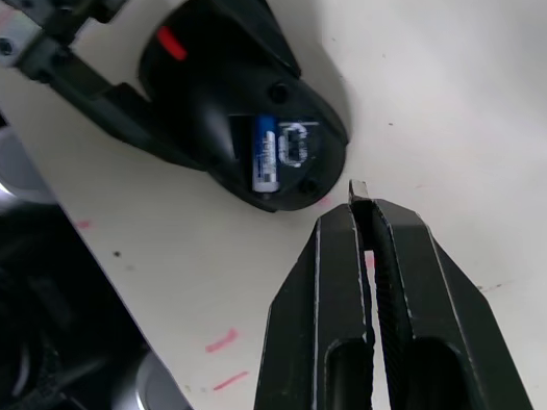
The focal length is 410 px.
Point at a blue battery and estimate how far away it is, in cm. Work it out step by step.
Position in the image: (265, 150)
Endpoints: (265, 116), (265, 191)
Apparent span = 191 - 116 = 75 px
Actual span ≈ 3.2 cm
Distance = focal length · actual span / apparent span = 410 · 3.2 / 75 = 17.5 cm
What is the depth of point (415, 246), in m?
0.073
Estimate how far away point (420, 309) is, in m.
0.062
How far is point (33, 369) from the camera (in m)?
0.330
